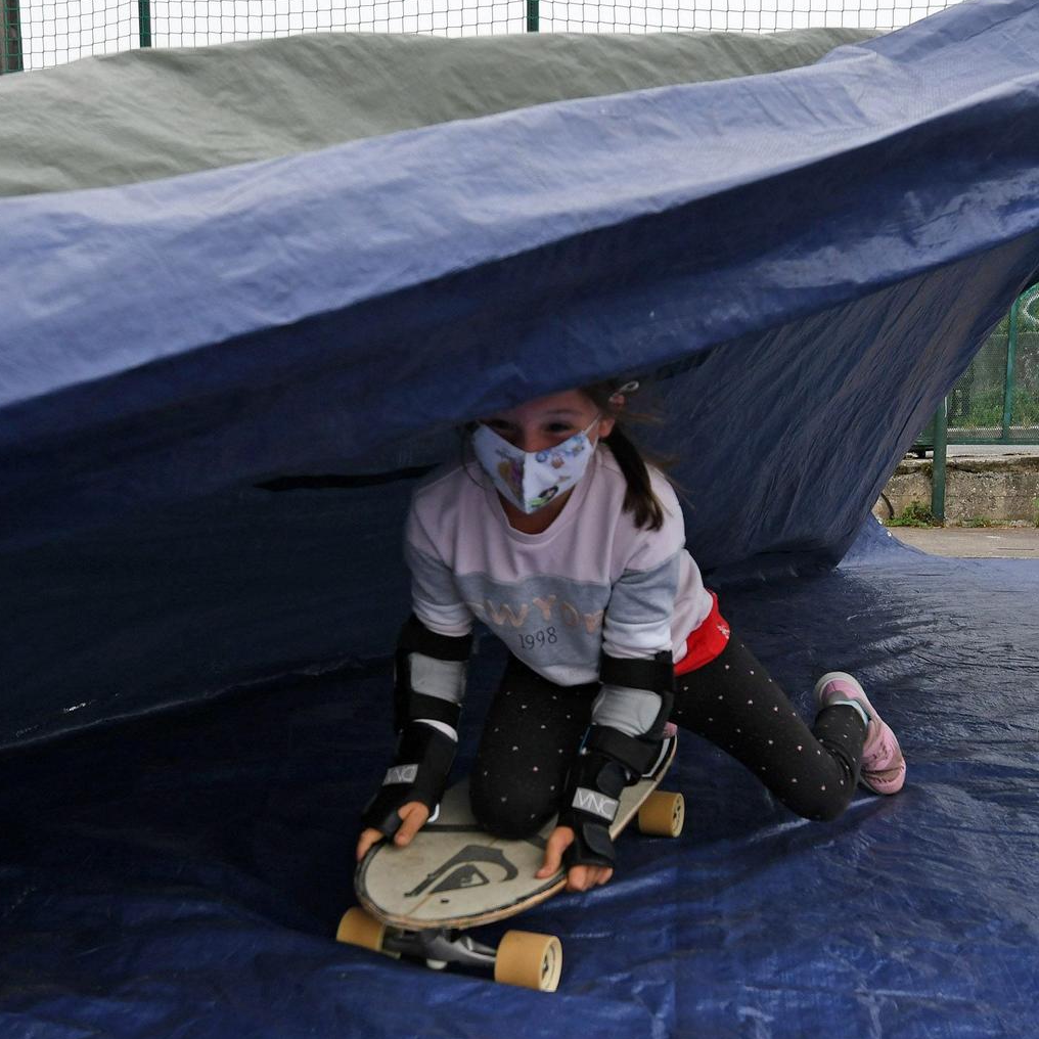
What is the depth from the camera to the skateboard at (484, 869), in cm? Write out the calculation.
Edges: (342, 915), (677, 836)
Physical size parallel to the image plane ≈ 36.7 cm
Apparent size = √((677 - 342)² + (915 - 836)²) = 344 px
Focal length ≈ 1200 px
Distance = focal length · physical size / apparent size = 1200 · 36.7 / 344 = 128.0 cm
